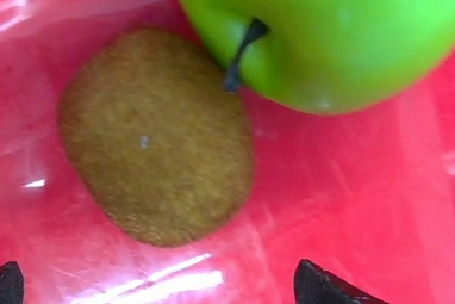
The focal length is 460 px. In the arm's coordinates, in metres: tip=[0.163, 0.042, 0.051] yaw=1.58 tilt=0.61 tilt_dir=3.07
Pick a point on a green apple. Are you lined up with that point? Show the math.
Green apple: pixel (329, 17)
Going straight down, the gripper lands at: (150, 231)
Gap right in the image ≈ 0.037 m
Gap up in the image ≈ 0.071 m
Image right, in the arm's axes = (cos(yaw), sin(yaw)) = (cos(1.58), sin(1.58)) = (-0.009, 1.000)
Image up, in the arm's axes = (-sin(yaw), cos(yaw)) = (-1.000, -0.009)
Move = gap right × image right + gap up × image up = 0.037 × (-0.009, 1.000) + 0.071 × (-1.000, -0.009) = (-0.071, 0.036) m
New position = tip + move = (0.163, 0.042) + (-0.071, 0.036) = (0.092, 0.078) m
Distance to move = √((-0.071)² + 0.036²) = 0.080 m
Lined up (within 0.02 m)? 0.080 ≥ 0.02, so no
